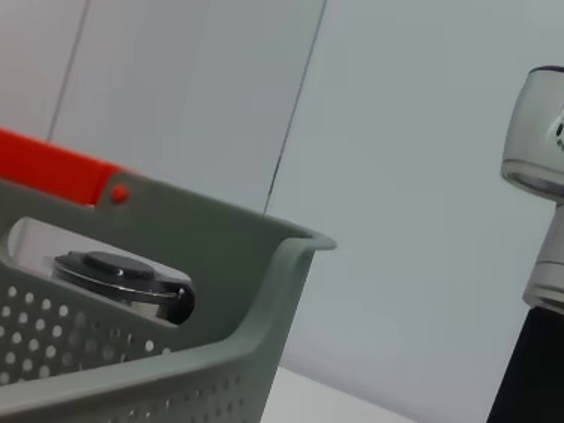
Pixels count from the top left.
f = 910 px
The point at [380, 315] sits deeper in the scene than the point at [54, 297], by 48.0 centimeters.
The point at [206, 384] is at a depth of 30.8 centimeters.
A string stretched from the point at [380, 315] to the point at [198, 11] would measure 35.3 centimeters.
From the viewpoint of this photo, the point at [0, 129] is 47.1 centimeters away.
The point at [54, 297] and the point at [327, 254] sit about 53.1 centimeters from each other.
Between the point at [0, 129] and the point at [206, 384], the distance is 22.4 centimeters.
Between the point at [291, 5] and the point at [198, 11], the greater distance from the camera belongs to the point at [291, 5].
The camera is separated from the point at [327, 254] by 96.2 centimeters.
